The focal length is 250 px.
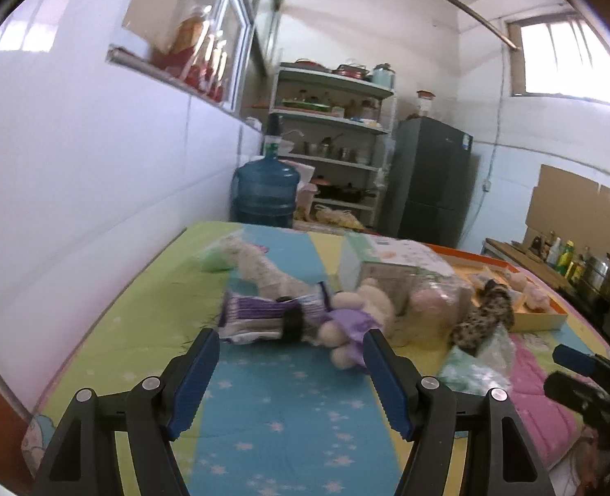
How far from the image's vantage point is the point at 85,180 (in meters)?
0.168

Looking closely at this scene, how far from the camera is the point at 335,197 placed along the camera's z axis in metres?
2.156

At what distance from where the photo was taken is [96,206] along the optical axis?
19.4cm

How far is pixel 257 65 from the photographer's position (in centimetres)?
163.6

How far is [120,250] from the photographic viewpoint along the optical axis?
252 millimetres

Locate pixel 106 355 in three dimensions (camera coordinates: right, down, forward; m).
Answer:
(-0.168, 0.088, 0.150)

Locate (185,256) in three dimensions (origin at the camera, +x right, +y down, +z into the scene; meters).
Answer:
(-0.173, 0.011, 0.340)

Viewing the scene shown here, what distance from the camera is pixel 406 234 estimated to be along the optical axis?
2.074 m

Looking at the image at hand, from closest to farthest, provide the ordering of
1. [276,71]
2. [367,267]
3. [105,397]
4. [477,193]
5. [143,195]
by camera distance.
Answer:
[105,397] < [367,267] < [143,195] < [276,71] < [477,193]

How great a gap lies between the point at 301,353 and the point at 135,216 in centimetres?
27.3

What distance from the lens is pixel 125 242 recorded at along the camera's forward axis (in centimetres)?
26.4

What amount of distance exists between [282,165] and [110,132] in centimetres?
86.9

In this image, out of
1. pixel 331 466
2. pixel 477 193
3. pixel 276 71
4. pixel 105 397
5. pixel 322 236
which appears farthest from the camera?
pixel 477 193

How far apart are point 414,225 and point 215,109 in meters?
1.909

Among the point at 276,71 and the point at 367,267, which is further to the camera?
the point at 276,71

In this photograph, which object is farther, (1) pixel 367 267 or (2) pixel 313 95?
(2) pixel 313 95

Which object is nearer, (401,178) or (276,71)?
(276,71)

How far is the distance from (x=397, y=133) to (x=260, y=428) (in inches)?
100.67

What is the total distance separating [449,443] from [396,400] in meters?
0.029

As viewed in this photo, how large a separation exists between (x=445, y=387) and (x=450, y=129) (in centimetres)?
225.8

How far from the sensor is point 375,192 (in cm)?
211.8

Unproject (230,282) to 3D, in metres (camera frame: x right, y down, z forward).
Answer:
(-0.090, 0.041, 0.293)

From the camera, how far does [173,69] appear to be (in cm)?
32.0
